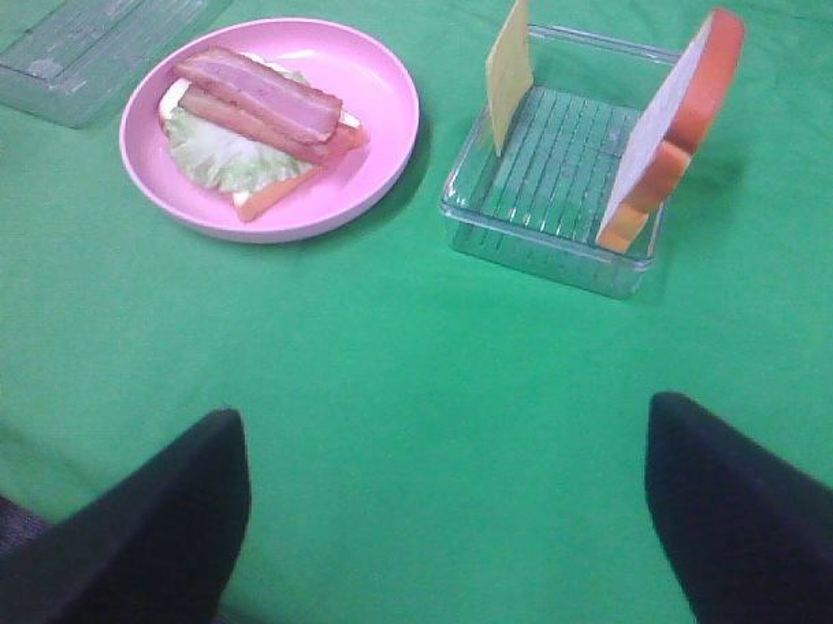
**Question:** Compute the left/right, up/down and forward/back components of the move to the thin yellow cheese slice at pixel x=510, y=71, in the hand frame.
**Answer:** 62 mm right, 30 mm up and 411 mm forward to get there.

